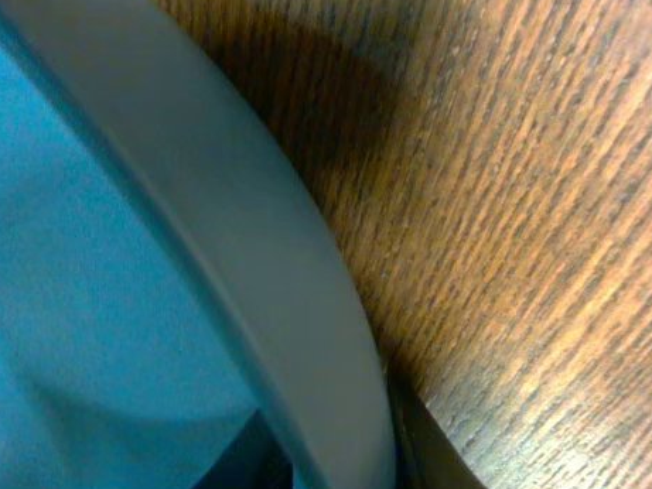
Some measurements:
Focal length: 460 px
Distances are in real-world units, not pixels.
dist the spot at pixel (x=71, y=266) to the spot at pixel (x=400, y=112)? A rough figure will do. 0.08 m
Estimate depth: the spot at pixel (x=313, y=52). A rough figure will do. 0.07 m
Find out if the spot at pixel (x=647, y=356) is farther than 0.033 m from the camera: yes
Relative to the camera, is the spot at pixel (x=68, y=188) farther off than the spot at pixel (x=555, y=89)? yes
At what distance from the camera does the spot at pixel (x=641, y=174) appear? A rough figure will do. 0.06 m
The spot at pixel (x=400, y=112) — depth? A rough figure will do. 0.07 m
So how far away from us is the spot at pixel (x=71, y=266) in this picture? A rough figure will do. 0.10 m
